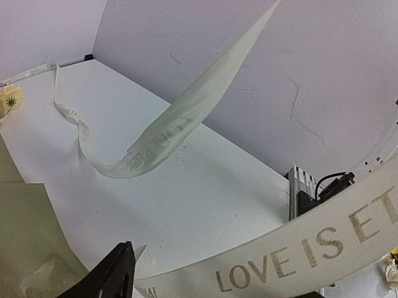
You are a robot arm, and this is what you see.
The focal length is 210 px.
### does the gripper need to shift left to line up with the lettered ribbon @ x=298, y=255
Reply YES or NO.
NO

